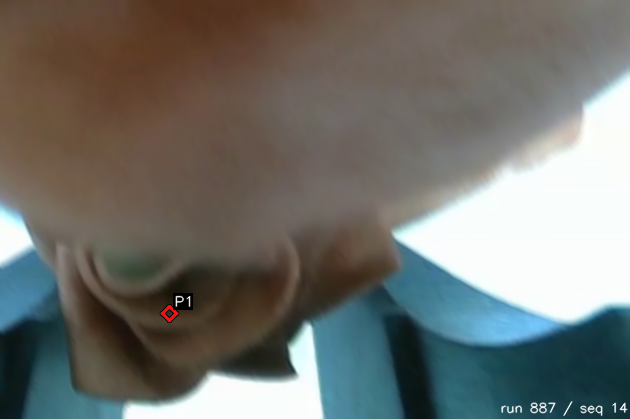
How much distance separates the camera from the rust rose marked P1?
7.7 centimeters
